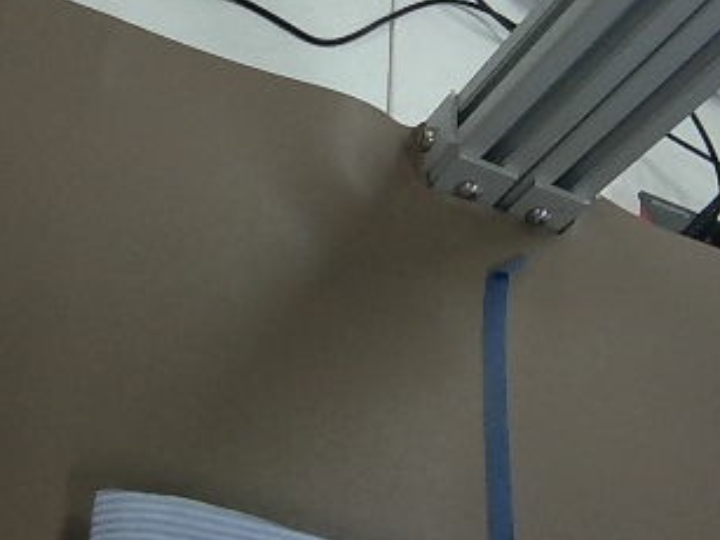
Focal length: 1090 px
| real distance the point at (404, 320) to the point at (134, 151) | 110 millimeters |
| the point at (66, 332) range from camera | 322 millimeters |
| closer to camera (the point at (714, 186) vs the point at (277, 362)) | the point at (277, 362) |
| measured distance the point at (540, 221) to the point at (66, 332) | 198 millimeters |
| Euclidean distance the point at (277, 362) to the point at (582, 498) | 119 millimeters |
| estimated depth of the point at (540, 221) | 435 millimeters |
| the point at (404, 320) z-depth | 386 millimeters |
| sensor-to-point at (582, 498) distance | 384 millimeters |
